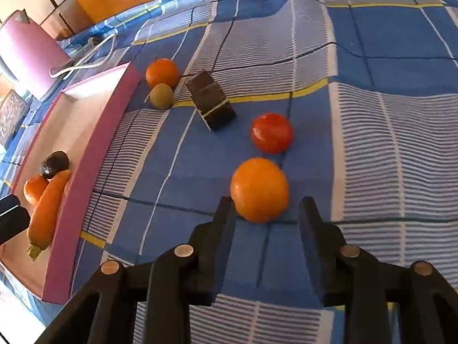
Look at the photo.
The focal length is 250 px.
Operator: How wide should I open the fingers to get around the red tomato?
Robot: 29 millimeters
Operator: Report the point-to-point distance between the red tomato located at (272, 133) and the loose orange located at (260, 190).
Robot: 45 millimeters
Operator: Let me know the depth of the loose orange.
Robot: 134 millimeters
